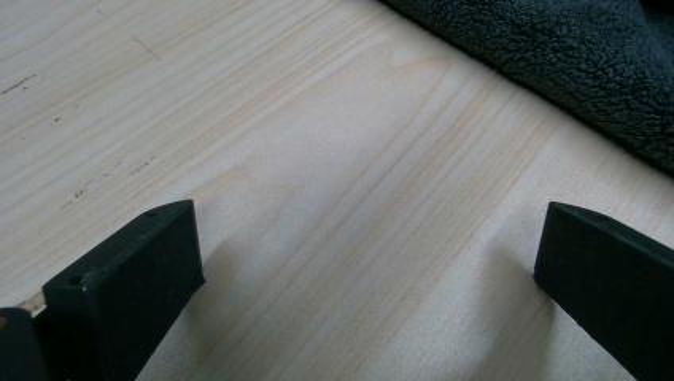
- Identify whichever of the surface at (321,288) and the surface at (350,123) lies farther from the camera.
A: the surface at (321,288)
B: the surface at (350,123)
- B: the surface at (350,123)
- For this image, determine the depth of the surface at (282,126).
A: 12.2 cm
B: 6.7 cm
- A: 12.2 cm
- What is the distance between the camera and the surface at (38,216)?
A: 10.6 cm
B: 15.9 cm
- A: 10.6 cm
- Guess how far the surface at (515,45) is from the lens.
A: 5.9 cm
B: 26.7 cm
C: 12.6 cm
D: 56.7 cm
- C: 12.6 cm
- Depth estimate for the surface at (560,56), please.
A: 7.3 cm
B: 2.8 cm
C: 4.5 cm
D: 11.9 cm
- D: 11.9 cm
